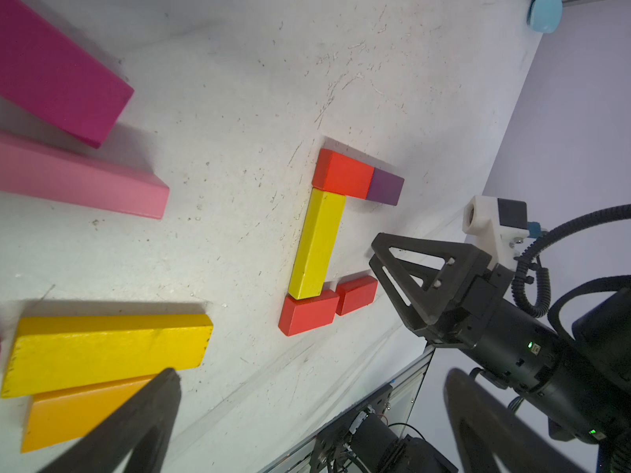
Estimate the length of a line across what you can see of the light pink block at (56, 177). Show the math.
Physical span ≈ 1.8 cm
Edges: (52, 200), (63, 150)
Span in the image = √((63 − 52)² + (200 − 150)²) = 51 px
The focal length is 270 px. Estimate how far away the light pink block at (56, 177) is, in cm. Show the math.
Depth = focal length × physical span ÷ span in the image = 270 × 1.8 ÷ 51 = 9.5 cm
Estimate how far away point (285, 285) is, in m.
0.232
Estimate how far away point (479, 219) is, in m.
0.255
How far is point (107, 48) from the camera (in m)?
0.113
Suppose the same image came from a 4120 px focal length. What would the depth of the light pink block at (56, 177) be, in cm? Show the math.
Depth = focal length × physical span ÷ span in the image = 4120 × 1.8 ÷ 51 = 145.4 cm
